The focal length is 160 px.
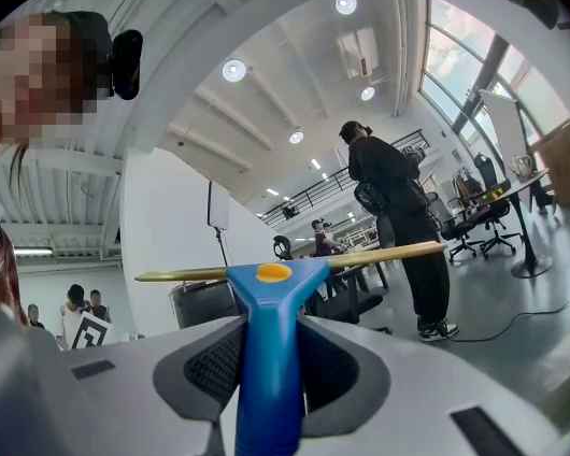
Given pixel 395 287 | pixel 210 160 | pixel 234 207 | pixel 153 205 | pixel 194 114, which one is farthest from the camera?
pixel 210 160

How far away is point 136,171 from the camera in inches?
42.63

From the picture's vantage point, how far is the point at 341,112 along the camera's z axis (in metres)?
5.390

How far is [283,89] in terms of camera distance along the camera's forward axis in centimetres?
430.4

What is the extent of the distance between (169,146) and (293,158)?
4.753m

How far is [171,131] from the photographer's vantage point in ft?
14.246

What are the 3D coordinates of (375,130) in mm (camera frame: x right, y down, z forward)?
(3345, -3581, 5165)

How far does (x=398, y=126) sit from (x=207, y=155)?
7082mm

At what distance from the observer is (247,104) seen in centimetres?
467.0

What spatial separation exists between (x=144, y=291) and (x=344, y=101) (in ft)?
23.459

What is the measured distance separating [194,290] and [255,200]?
6.303 metres

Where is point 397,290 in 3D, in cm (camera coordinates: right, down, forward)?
(165.4, 88.4, 202.9)

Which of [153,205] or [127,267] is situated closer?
[127,267]

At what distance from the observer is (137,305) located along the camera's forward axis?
73.7cm

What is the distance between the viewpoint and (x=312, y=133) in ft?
19.430

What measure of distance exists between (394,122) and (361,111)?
1240mm

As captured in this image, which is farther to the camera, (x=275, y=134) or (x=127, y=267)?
(x=275, y=134)

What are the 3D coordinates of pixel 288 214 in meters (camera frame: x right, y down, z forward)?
(0.161, -0.569, 6.827)

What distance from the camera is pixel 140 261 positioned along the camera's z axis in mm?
885

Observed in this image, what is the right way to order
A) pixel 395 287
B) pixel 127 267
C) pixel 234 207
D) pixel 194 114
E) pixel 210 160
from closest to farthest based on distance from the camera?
pixel 127 267 < pixel 395 287 < pixel 234 207 < pixel 194 114 < pixel 210 160

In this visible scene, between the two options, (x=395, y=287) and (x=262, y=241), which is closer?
(x=395, y=287)

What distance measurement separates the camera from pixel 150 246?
1.027m

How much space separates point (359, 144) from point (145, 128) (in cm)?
175.4
